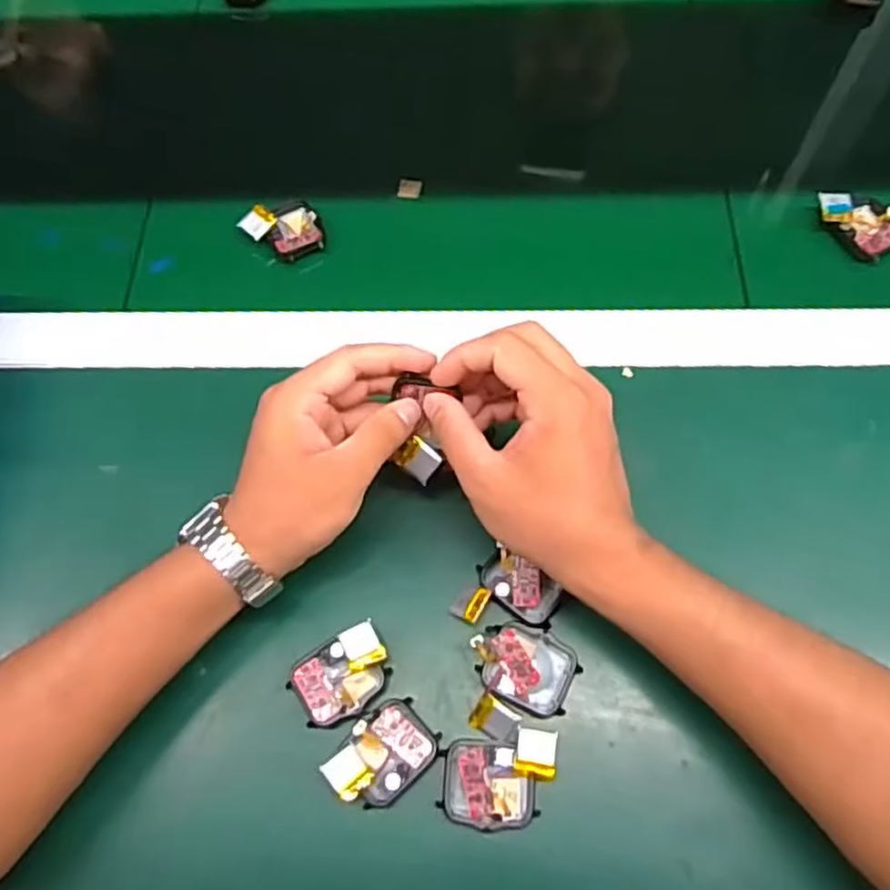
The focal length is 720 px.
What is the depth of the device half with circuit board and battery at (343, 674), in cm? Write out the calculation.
Opposite edges: (300, 703), (386, 649)
Real size ≈ 5.2 cm
Apparent size = √((386 - 300)² + (703 - 649)²) = 102 px
Depth = focal length · real size / apparent size = 720 · 5.2 / 102 = 36.7 cm
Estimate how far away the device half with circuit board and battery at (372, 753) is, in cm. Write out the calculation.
Opposite edges: (338, 797), (419, 716)
Real size ≈ 5.6 cm
Apparent size = √((419 - 338)² + (797 - 716)²) = 115 px
Depth = focal length · real size / apparent size = 720 · 5.6 / 115 = 35.1 cm
